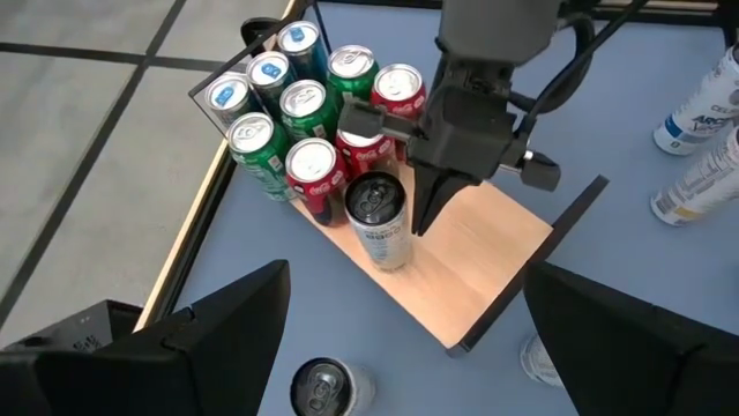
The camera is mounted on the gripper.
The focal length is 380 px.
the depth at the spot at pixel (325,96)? That's 43.3 cm.
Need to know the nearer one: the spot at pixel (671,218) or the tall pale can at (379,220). It looks like the tall pale can at (379,220) is nearer.
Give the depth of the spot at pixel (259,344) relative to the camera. Roughly 8.5 cm.
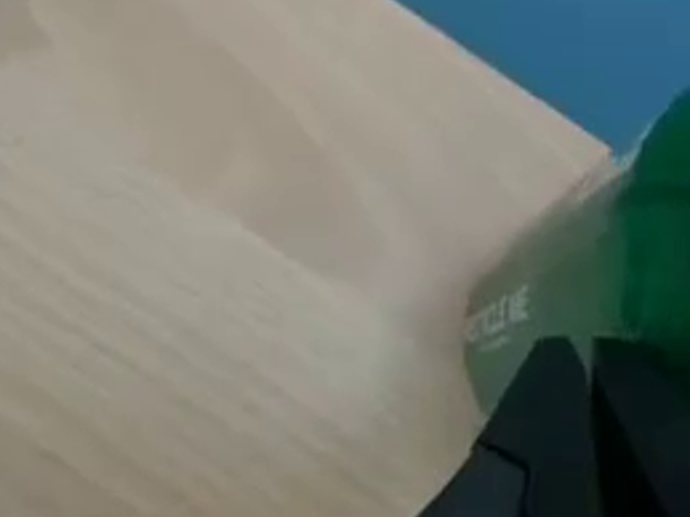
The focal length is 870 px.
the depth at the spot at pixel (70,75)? That's 21.2 cm.
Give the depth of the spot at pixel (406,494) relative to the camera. Roughly 19.1 cm.
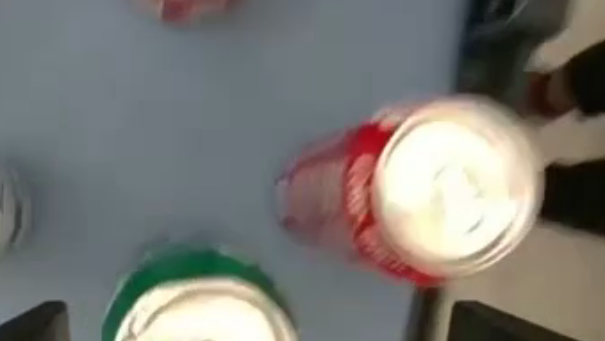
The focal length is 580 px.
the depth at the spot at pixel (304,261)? That's 30.6 cm.
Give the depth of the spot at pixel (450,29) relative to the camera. Roughly 33.6 cm.
